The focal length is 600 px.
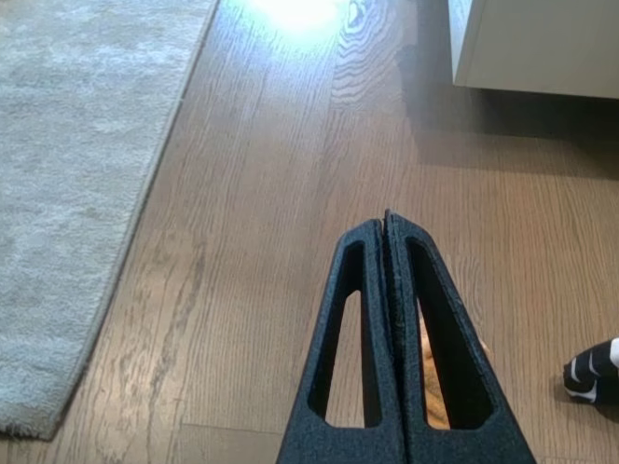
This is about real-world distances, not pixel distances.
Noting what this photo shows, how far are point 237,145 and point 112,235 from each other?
0.856ft

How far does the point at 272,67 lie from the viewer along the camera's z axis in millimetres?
1168

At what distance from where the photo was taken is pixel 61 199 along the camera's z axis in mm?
948

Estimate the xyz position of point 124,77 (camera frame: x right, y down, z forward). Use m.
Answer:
(-0.340, -0.282, 1.133)

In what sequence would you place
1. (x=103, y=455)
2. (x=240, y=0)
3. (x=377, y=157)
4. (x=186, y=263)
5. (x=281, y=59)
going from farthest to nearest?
(x=240, y=0) > (x=281, y=59) > (x=377, y=157) > (x=186, y=263) > (x=103, y=455)

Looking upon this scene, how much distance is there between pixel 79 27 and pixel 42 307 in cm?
65.4

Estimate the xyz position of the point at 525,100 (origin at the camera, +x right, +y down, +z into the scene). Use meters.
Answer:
(0.404, -0.246, 1.123)

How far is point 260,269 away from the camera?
875 millimetres

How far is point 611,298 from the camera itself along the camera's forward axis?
2.792 feet

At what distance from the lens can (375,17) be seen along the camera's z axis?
4.193 ft

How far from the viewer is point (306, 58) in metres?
1.187

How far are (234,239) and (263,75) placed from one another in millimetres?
392

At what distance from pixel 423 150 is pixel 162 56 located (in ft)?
1.750

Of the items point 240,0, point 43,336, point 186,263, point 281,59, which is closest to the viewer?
point 43,336

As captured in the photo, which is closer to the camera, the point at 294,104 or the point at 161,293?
the point at 161,293

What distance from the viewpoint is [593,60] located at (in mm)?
907

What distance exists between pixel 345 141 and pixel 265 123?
0.477 ft

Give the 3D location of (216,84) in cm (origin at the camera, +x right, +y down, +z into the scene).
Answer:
(-17.1, -27.1, 113.4)

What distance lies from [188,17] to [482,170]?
0.680 m

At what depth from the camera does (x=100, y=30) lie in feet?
4.008

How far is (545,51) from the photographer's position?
2.964 ft

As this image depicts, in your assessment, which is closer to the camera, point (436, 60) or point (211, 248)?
point (211, 248)

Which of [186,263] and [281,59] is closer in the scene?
[186,263]
